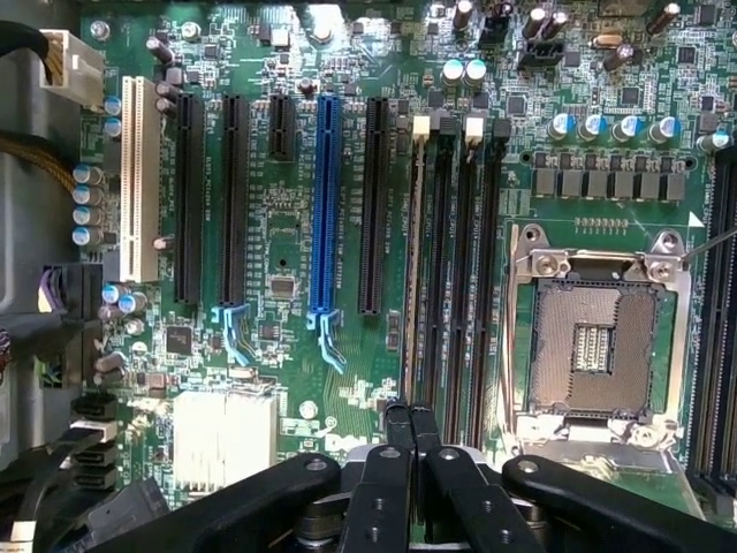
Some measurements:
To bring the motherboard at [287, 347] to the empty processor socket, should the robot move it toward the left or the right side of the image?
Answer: Right.
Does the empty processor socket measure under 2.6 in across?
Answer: Yes.
